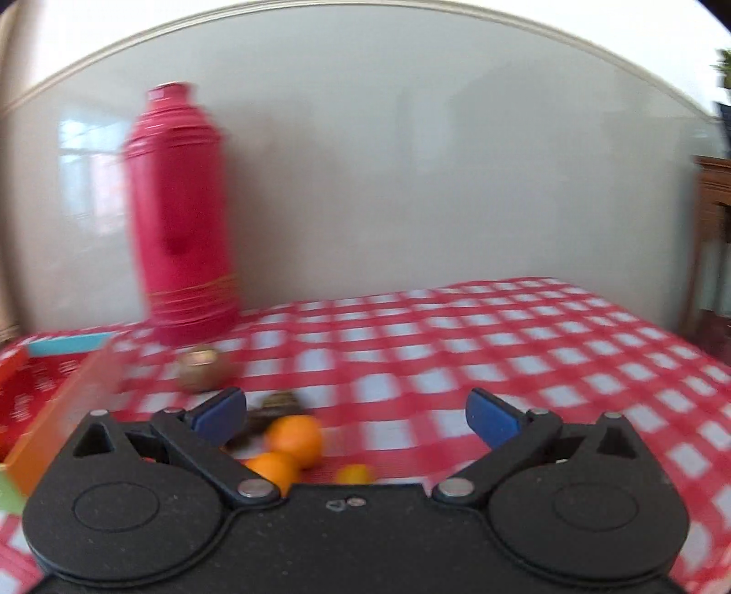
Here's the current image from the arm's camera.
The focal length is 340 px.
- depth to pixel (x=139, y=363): 36.4 centimetres
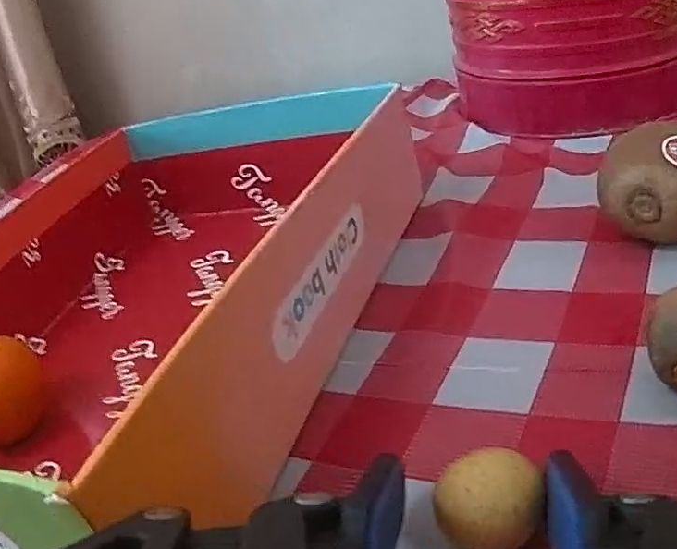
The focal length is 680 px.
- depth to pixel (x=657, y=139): 22.5 centimetres
